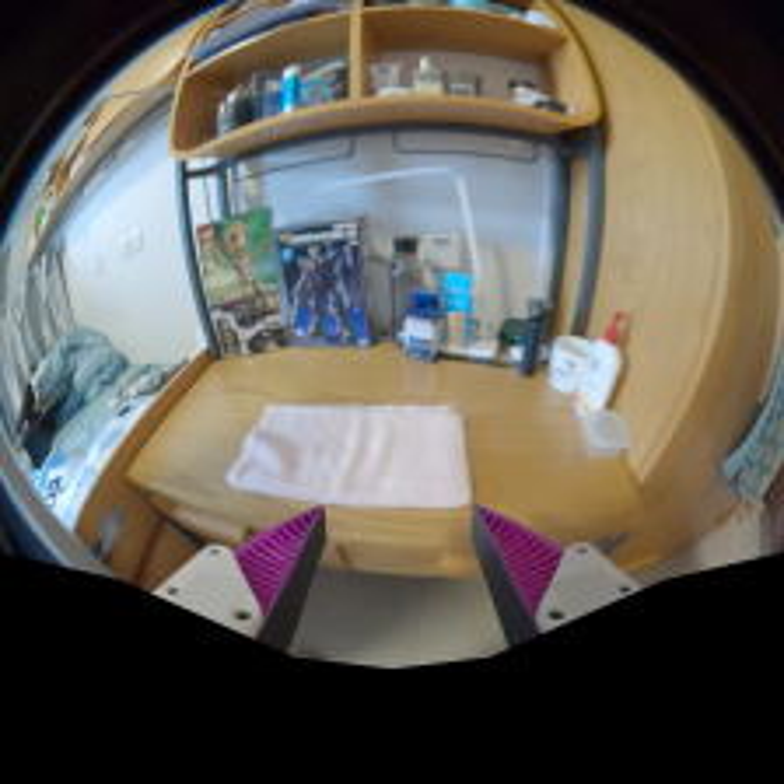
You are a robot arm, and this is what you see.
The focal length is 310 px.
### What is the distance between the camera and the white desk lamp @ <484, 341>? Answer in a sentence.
In this image, the depth of the white desk lamp @ <484, 341> is roughly 0.688 m.

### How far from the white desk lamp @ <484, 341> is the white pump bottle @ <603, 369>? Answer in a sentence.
As the crow flies, the white pump bottle @ <603, 369> to the white desk lamp @ <484, 341> is 0.309 m.

